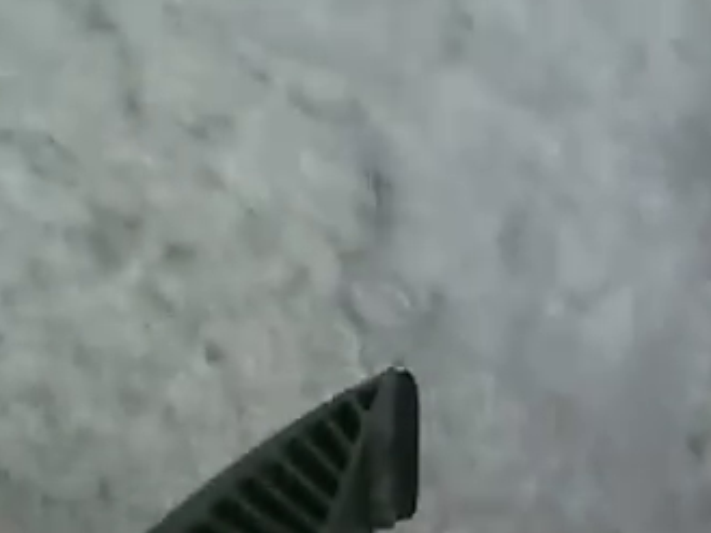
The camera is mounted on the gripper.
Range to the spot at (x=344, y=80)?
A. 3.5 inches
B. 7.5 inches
B
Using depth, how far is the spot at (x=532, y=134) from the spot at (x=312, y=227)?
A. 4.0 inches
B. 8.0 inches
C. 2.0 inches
C
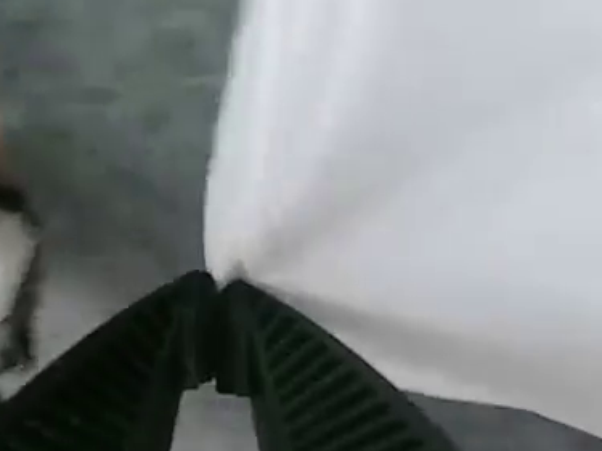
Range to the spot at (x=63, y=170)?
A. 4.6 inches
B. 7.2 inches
B
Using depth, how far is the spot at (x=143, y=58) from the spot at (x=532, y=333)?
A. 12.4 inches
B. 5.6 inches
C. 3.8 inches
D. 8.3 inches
C
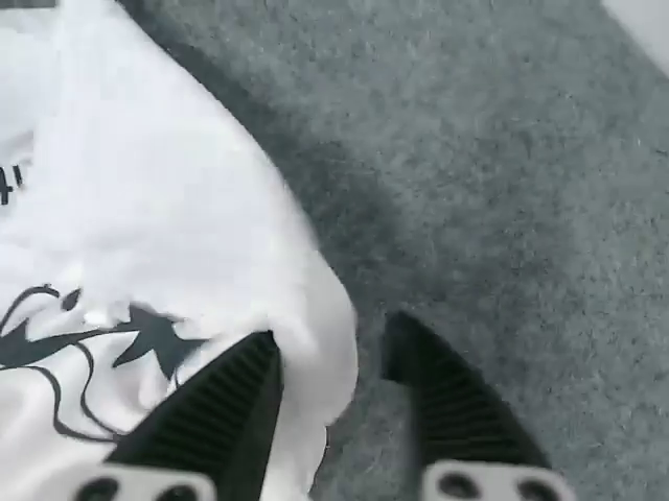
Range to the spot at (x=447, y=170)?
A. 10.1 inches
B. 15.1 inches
A
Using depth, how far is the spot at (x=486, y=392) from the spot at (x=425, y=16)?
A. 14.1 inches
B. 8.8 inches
B
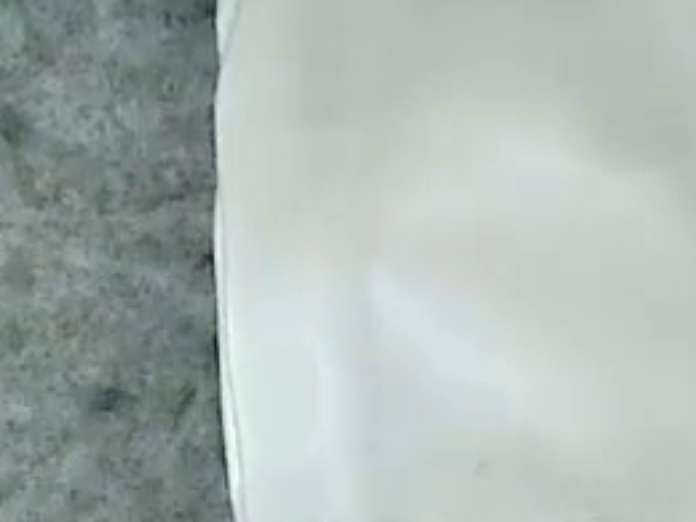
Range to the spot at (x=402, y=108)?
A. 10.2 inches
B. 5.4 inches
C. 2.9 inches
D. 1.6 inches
B
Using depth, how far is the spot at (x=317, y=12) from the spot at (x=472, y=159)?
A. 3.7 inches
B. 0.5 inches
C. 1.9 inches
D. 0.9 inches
D
